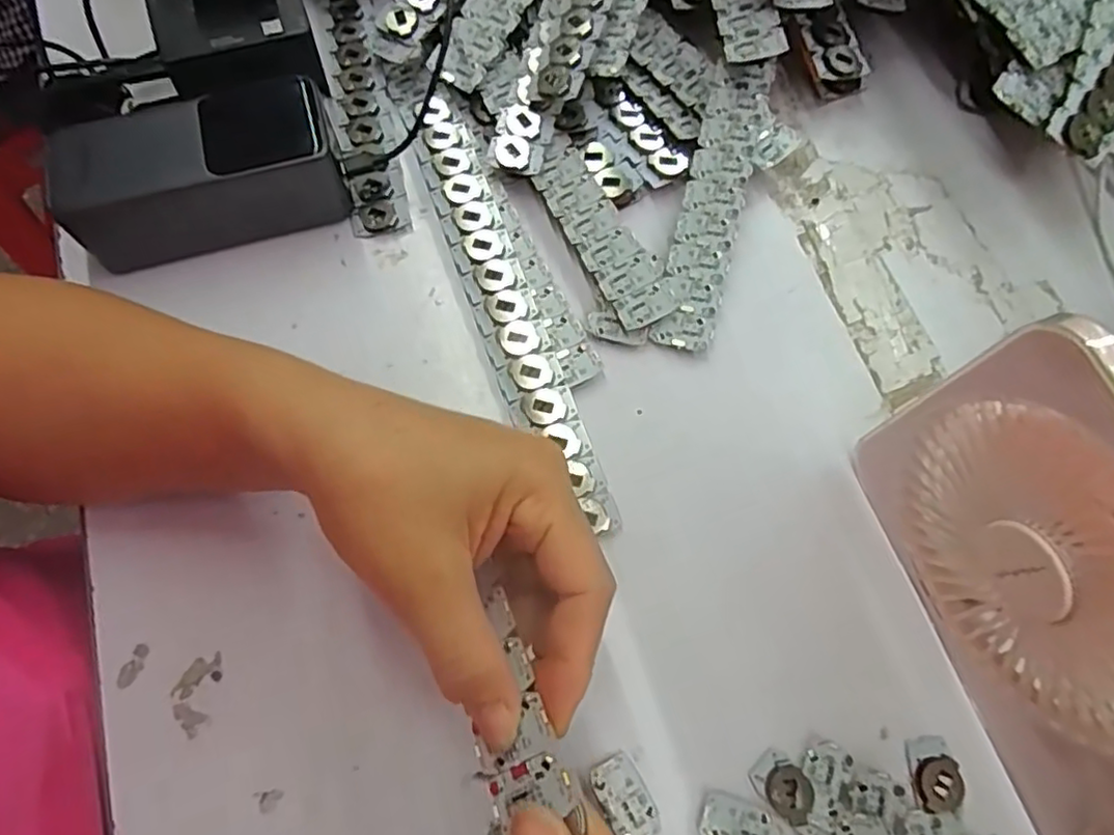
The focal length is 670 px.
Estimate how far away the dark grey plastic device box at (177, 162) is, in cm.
33.4
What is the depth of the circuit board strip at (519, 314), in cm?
33.0
